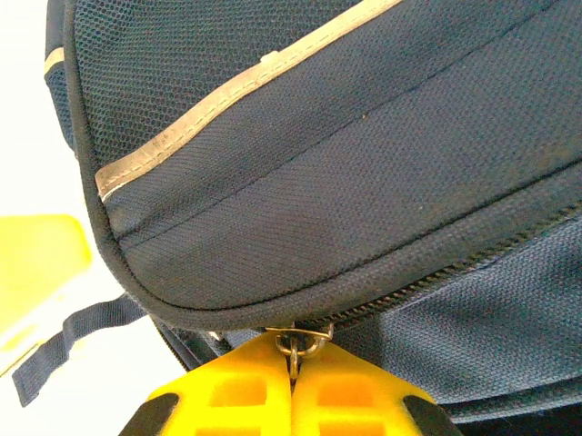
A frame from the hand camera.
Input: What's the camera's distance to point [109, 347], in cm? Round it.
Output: It's roughly 22 cm from the lens.
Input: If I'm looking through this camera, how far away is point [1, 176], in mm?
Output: About 286 mm.
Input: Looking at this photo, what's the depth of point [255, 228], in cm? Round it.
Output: Close to 10 cm.
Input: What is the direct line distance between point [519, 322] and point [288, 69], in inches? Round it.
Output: They're about 4 in apart.
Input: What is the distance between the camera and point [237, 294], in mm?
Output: Maybe 96 mm.
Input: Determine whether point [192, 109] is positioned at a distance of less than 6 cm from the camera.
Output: No
